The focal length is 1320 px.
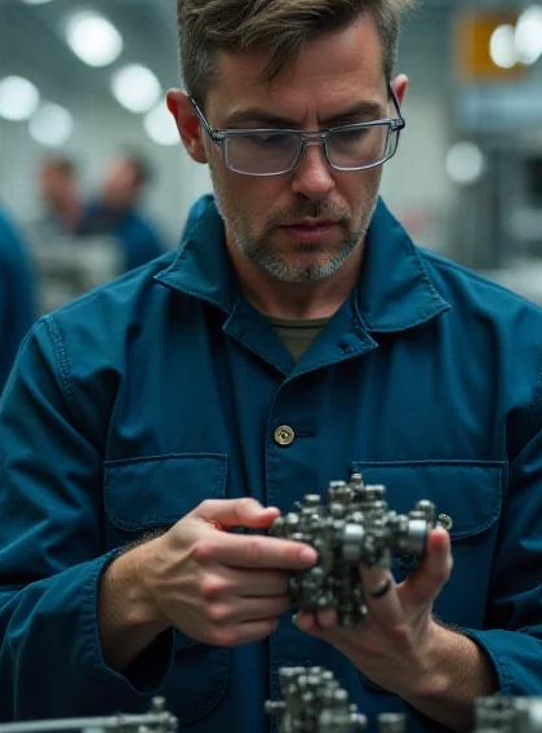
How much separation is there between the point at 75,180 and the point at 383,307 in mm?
8112

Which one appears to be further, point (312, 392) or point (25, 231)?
point (25, 231)

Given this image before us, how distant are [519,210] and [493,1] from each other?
823cm

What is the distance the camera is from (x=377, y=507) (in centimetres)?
111

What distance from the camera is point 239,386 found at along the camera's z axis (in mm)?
1556

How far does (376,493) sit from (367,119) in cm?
53

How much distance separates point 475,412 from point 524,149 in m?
5.55

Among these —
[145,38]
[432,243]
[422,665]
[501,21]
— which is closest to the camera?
[422,665]

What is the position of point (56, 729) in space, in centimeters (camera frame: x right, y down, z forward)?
(-18, 31, 112)

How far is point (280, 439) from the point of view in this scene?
152 centimetres

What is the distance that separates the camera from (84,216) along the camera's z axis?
30.6 ft

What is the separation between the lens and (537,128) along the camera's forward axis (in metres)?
6.67

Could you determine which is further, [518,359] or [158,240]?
[158,240]

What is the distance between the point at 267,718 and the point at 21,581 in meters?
0.32

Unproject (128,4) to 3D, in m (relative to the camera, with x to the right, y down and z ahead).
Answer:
(-1.79, -4.54, 16.53)

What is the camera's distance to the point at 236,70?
4.90ft

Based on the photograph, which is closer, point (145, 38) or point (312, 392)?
point (312, 392)

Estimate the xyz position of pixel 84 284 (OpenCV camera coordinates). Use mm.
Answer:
(-972, -427, 6895)

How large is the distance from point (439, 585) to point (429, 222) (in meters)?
13.7

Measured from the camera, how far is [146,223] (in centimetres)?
842

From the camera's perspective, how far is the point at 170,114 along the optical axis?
170cm

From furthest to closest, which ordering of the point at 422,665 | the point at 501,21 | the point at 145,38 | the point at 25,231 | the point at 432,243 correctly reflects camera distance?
the point at 145,38, the point at 432,243, the point at 25,231, the point at 501,21, the point at 422,665

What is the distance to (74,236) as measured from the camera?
9211mm
